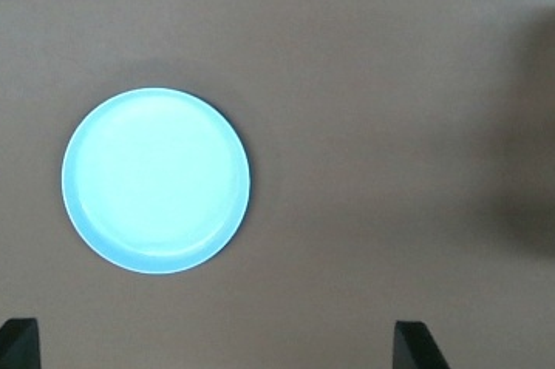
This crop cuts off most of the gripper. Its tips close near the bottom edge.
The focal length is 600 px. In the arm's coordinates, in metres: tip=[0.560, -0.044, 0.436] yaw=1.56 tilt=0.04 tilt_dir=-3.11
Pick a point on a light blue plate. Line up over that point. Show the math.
Light blue plate: pixel (153, 161)
Spot straight below the gripper: (245, 170)
Error right in the picture ≈ -0.091 m
Error up in the picture ≈ 0.009 m
Picture right, in the arm's axes = (cos(yaw), sin(yaw)) = (cos(1.56), sin(1.56)) = (0.011, 1.000)
Picture up, in the arm's axes = (-sin(yaw), cos(yaw)) = (-1.000, 0.011)
Move = error right · picture right + error up · picture up = -0.091 · (0.011, 1.000) + 0.009 · (-1.000, 0.011) = (-0.010, -0.091) m
Goal = tip + move = (0.560, -0.044) + (-0.010, -0.091) = (0.550, -0.135) m
Distance to move = √((-0.010)² + (-0.091)²) = 0.092 m
Lined up to begin with (within 0.02 m)? 0.092 ≥ 0.02, so no
